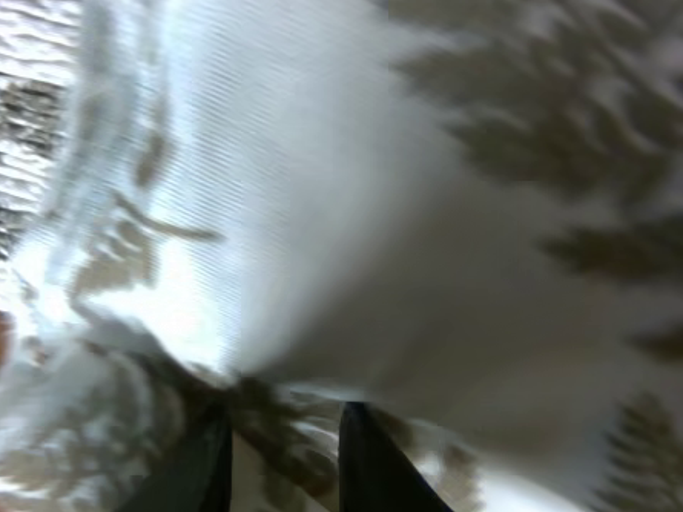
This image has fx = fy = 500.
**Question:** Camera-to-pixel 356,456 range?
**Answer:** 74 millimeters

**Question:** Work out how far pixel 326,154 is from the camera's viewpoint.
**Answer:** 98 millimeters

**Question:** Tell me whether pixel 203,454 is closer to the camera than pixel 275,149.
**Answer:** yes

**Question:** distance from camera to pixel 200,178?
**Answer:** 101 millimeters

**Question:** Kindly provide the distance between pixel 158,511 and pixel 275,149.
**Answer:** 67 millimeters

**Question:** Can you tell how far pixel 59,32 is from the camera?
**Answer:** 104 millimeters

